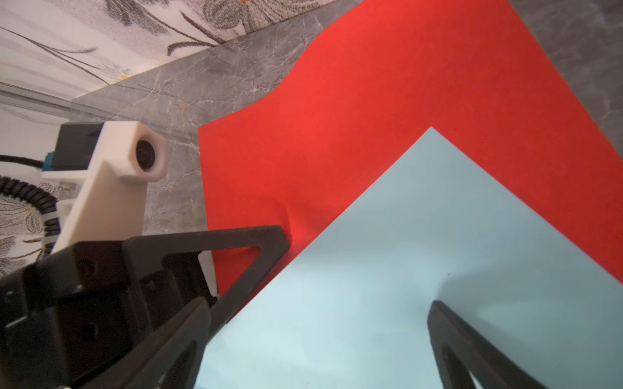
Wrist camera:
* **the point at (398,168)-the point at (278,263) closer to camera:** the point at (398,168)
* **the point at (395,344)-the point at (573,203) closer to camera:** the point at (573,203)
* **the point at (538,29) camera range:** 8 cm
